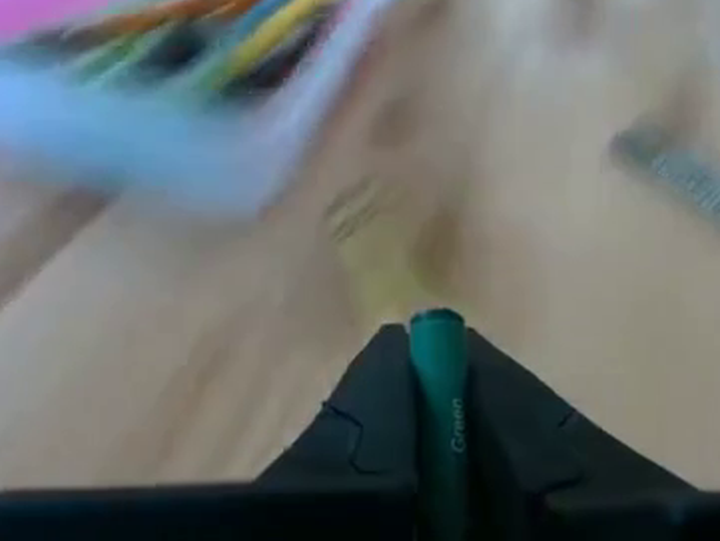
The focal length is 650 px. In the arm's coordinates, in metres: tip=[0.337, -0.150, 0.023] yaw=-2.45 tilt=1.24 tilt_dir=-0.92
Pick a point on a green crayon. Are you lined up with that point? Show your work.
Green crayon: at (437, 426)
Spot straight below the gripper: (410, 487)
Offset right in the picture ≈ -0.005 m (measured in the arm's xy plane; from this camera angle, the point appears right of the landing spot)
Offset up in the picture ≈ -0.025 m (measured in the arm's xy plane; from this camera angle, the point appears above the landing spot)
Picture right, in the arm's axes = (cos(yaw), sin(yaw)) = (cos(-2.45), sin(-2.45)) = (-0.770, -0.638)
Picture up, in the arm's axes = (-sin(yaw), cos(yaw)) = (0.638, -0.770)
Move = offset right × picture right + offset up × picture up = -0.005 × (-0.770, -0.638) + (-0.025) × (0.638, -0.770) = (-0.012, 0.022) m
Goal = tip + move = (0.337, -0.150) + (-0.012, 0.022) = (0.325, -0.128) m
Length of the move = √((-0.012)² + 0.022²) = 0.025 m
Lined up (within 0.02 m)? 0.025 ≥ 0.02, so no
